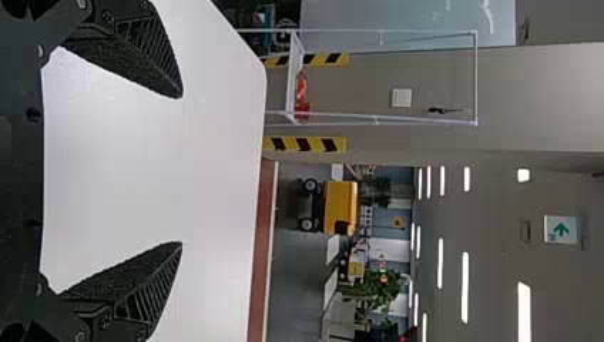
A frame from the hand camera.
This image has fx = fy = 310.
<question>The surface at <452, 67> is how far from the surface at <272, 264>? (in m)</question>
<answer>Going straight from the surface at <272, 264> to the surface at <452, 67> covers 2.40 metres.</answer>
<question>Between the surface at <272, 264> and the surface at <452, 67>, which is nearer the lens?</question>
<answer>From the camera's viewpoint, the closer of the surface at <452, 67> and the surface at <272, 264> is the surface at <452, 67>.</answer>
<question>Verify: the surface at <516, 101> has smaller depth from the camera than the surface at <161, 234>.</question>
<answer>no</answer>
<question>Give me the depth of the surface at <261, 167>. (in m)</question>
<answer>Looking through the camera, the surface at <261, 167> is about 2.80 metres away.</answer>
<question>Depth to the surface at <309, 37>, please. (in m)</question>
<answer>The camera is separated from the surface at <309, 37> by 2.40 metres.</answer>
<question>Find the distance between the surface at <86, 181> and the camera. (in m)</question>
<answer>The estimated depth of the surface at <86, 181> from the camera is 0.26 metres.</answer>
<question>need distance the surface at <516, 101> to the surface at <261, 167>
(in m)</question>
<answer>A string stretched from the surface at <516, 101> to the surface at <261, 167> would measure 1.97 metres.</answer>
<question>what's the real distance the surface at <161, 234> to the surface at <86, 181>
(in m)</question>
<answer>Between the surface at <161, 234> and the surface at <86, 181>, the distance is 0.12 metres.</answer>
